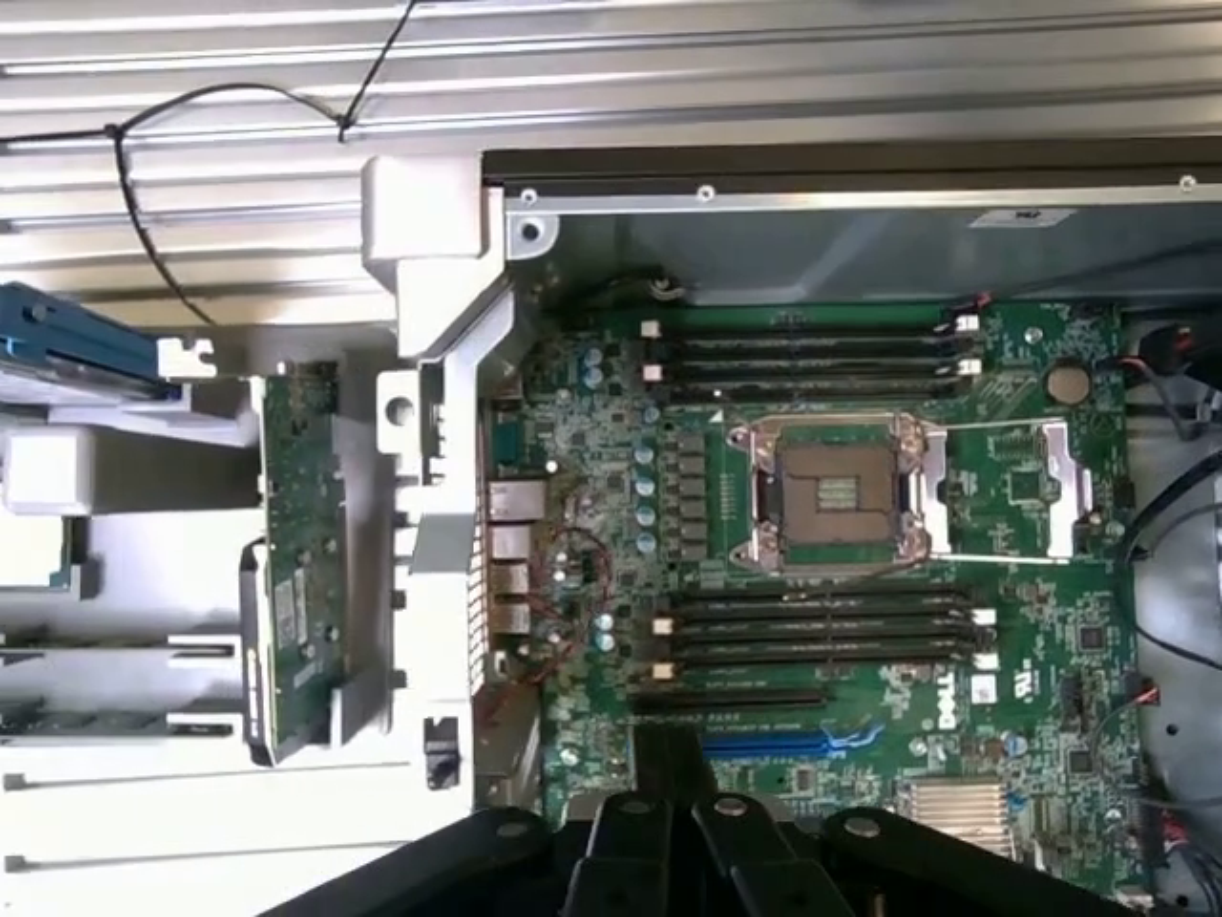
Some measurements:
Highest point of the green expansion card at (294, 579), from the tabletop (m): 0.090
